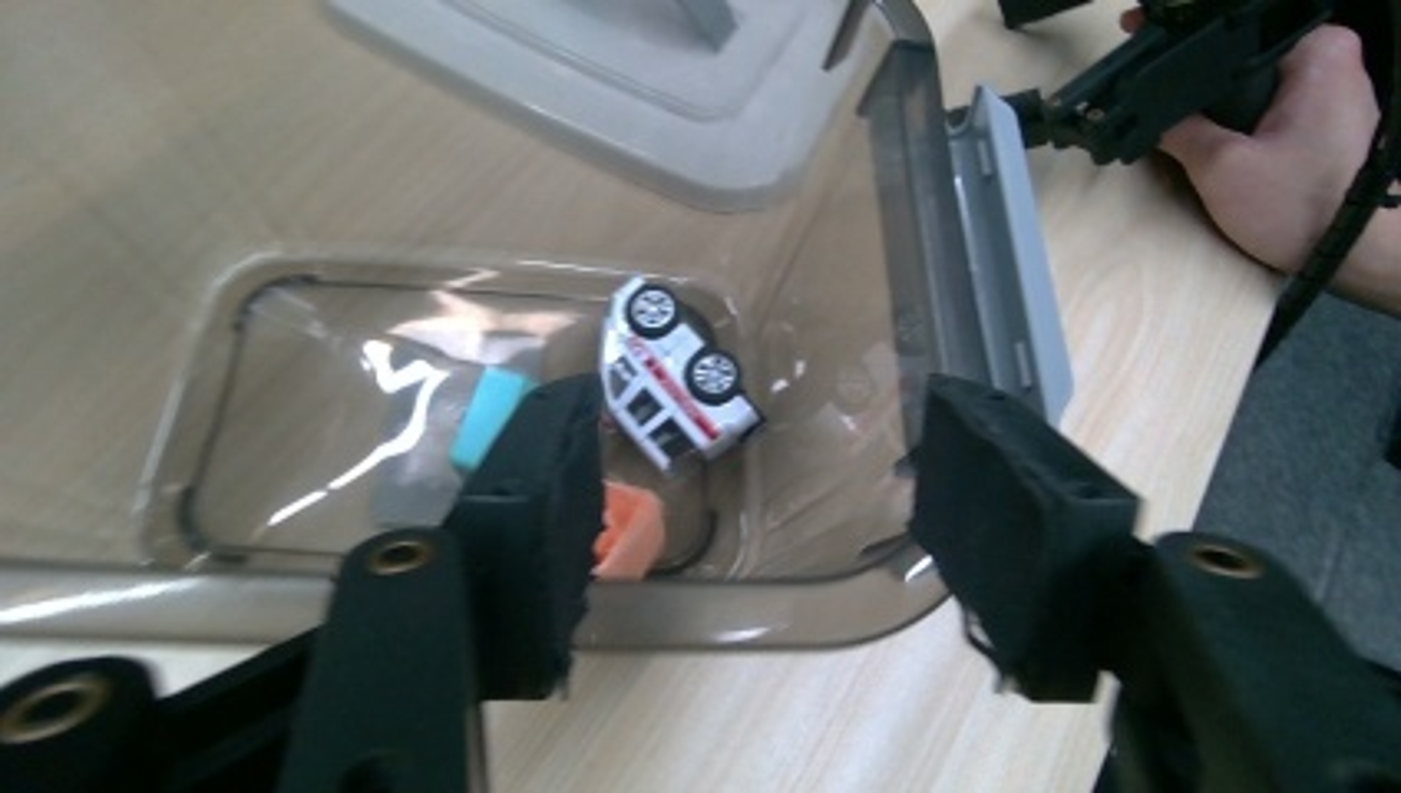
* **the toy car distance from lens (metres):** 0.219
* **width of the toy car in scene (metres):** 0.038
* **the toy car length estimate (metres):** 0.057
